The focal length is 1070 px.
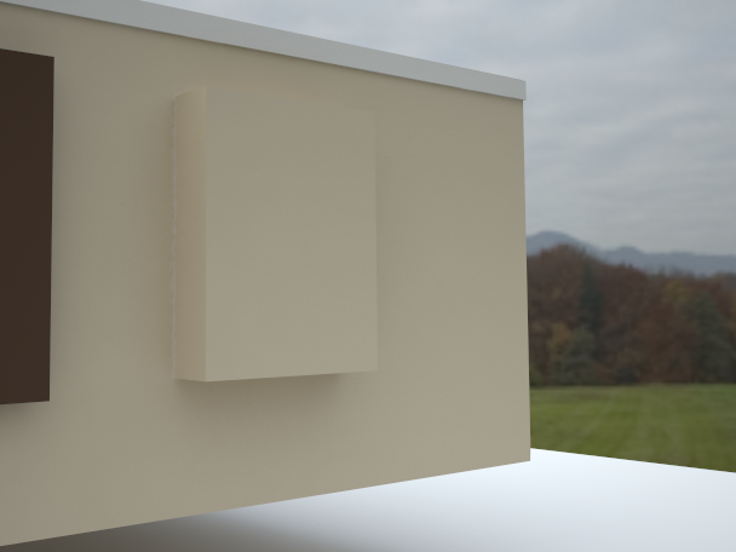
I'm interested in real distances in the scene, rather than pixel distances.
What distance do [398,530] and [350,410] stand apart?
8.85ft

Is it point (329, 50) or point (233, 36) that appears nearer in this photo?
point (233, 36)

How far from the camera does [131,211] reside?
4.96 metres

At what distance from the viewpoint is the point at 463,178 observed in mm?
6468

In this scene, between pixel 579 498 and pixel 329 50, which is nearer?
pixel 329 50

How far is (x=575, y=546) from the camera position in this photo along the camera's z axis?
25.1ft

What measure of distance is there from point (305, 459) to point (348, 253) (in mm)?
1093

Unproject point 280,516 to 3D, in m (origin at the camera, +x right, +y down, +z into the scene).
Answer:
(-0.71, 1.95, 8.81)

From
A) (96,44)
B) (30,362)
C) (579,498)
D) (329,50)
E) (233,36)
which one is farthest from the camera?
(579,498)

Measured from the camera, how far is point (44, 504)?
4652 millimetres

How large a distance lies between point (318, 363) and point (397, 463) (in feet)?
3.36

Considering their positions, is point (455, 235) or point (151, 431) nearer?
point (151, 431)

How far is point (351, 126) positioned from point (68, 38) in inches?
58.9

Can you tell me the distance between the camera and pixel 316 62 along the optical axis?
5723mm

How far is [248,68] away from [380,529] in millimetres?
4178

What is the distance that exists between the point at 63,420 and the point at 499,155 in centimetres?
324

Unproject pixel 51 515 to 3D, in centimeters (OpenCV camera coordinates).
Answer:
(-137, 103, 467)

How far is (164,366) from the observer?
5.06 m

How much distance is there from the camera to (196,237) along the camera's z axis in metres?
4.96

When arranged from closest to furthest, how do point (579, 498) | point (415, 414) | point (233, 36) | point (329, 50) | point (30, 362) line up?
point (30, 362) < point (233, 36) < point (329, 50) < point (415, 414) < point (579, 498)

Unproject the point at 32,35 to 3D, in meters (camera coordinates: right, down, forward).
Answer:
(-1.48, -1.05, 4.65)

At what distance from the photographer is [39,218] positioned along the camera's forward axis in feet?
14.8

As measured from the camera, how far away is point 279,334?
5166 mm
